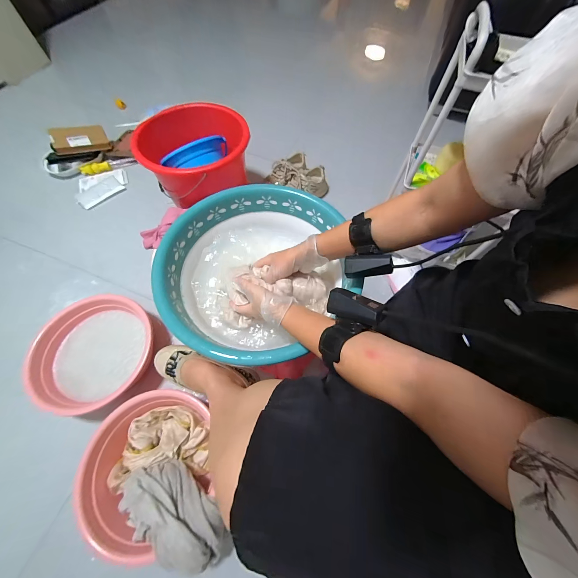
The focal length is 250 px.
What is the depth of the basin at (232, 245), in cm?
50.9
